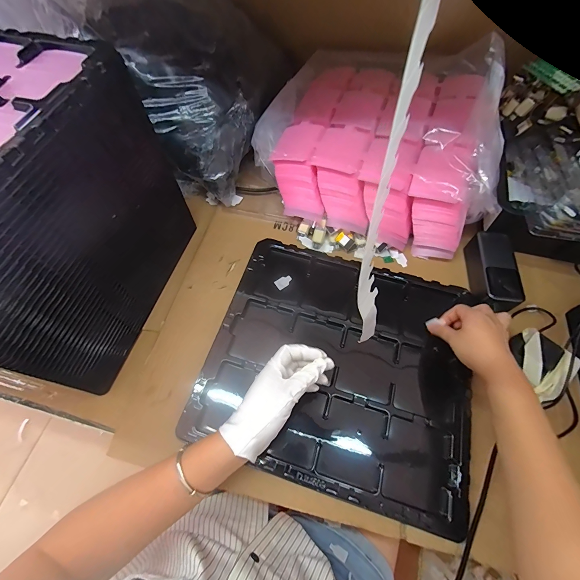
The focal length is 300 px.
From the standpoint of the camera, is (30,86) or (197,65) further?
(197,65)

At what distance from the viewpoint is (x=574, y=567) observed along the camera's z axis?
0.788 feet

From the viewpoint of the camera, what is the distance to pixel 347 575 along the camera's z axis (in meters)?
0.43

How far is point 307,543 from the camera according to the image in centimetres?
42.3

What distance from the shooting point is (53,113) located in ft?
0.92

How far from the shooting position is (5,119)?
29.4cm

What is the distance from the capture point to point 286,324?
1.567 ft

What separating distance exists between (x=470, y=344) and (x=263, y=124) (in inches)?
19.45

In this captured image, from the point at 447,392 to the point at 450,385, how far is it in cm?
1.1

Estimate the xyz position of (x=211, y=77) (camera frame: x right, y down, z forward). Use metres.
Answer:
(-0.130, -0.349, 0.490)

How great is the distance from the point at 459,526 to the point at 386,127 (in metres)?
0.59

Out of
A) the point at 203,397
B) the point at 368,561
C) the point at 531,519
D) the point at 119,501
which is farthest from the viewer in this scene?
the point at 368,561

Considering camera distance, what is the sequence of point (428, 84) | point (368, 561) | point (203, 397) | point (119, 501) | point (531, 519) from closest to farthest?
1. point (531, 519)
2. point (119, 501)
3. point (203, 397)
4. point (368, 561)
5. point (428, 84)

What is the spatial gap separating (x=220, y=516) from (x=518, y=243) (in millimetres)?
729

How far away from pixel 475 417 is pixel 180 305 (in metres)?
0.47

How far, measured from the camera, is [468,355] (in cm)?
37.0

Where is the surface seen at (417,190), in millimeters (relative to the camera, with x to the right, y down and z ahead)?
(199, -156, 467)

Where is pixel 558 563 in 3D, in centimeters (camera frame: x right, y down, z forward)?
(22.3, 22.7, 24.8)

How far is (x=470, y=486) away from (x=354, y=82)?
0.68 metres

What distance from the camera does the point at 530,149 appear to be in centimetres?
48.8

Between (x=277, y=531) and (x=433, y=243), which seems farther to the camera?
(x=433, y=243)

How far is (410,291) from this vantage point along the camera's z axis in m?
0.49

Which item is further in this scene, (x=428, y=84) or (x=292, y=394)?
(x=428, y=84)
